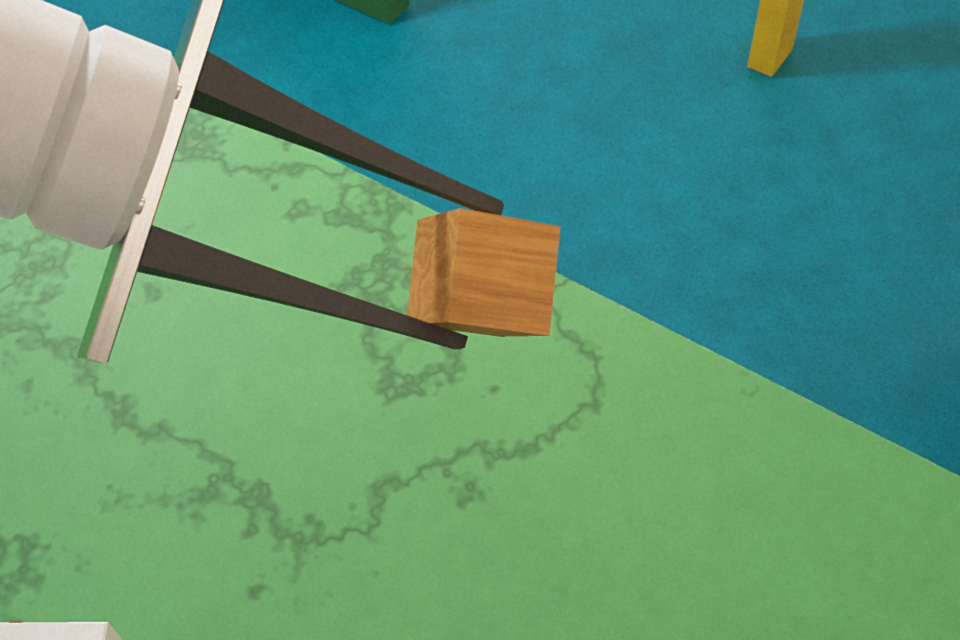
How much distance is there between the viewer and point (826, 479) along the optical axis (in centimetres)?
52.6

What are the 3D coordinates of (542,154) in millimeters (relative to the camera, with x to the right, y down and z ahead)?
(87, -232, 1659)

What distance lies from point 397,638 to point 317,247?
0.703ft

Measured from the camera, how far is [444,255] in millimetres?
370

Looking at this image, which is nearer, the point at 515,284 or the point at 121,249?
the point at 121,249

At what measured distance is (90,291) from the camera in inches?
23.67

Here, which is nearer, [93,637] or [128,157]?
[128,157]

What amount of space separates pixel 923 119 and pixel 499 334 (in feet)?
4.748

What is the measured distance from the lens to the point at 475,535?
517 mm

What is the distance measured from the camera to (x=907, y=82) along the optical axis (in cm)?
171.4

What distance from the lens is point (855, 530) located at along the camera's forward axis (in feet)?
1.679

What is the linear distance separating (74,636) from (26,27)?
228 millimetres

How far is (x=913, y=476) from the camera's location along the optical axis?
1.724ft

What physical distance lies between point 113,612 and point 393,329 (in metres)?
0.221

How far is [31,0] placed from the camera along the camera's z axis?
1.031 ft

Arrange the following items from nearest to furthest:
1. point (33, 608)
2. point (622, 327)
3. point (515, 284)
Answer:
point (515, 284) → point (33, 608) → point (622, 327)

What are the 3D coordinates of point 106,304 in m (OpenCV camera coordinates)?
(-0.102, -0.004, 0.324)

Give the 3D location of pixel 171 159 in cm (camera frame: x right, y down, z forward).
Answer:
(-8.7, -4.5, 33.3)

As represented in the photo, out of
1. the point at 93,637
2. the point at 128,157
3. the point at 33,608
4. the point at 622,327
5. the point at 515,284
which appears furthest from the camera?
the point at 622,327

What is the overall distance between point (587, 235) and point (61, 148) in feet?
4.241

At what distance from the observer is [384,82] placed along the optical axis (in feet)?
5.750

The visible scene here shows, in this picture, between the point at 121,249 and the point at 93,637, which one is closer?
the point at 121,249
